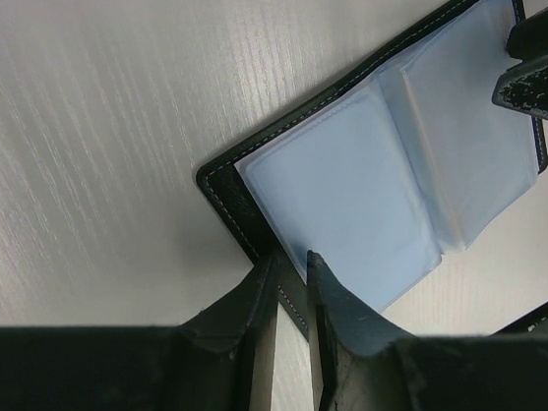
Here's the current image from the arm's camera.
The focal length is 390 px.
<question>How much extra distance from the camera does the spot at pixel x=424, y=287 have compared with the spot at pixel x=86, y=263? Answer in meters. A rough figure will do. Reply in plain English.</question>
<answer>Subtracting the depth of the spot at pixel x=86, y=263 from that of the spot at pixel x=424, y=287 gives 0.07 m.</answer>
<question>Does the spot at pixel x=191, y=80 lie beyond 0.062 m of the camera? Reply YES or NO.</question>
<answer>YES.</answer>
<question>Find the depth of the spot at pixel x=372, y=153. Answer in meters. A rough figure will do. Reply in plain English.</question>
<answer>In camera coordinates, the spot at pixel x=372, y=153 has a depth of 0.15 m.</answer>
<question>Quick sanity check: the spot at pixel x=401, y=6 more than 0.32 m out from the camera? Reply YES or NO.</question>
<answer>NO.</answer>
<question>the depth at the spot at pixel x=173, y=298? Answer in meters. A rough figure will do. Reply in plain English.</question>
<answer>Seen from the camera, the spot at pixel x=173, y=298 lies at a depth of 0.14 m.</answer>
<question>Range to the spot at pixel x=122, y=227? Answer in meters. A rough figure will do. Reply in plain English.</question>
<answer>The spot at pixel x=122, y=227 lies at roughly 0.13 m from the camera.</answer>
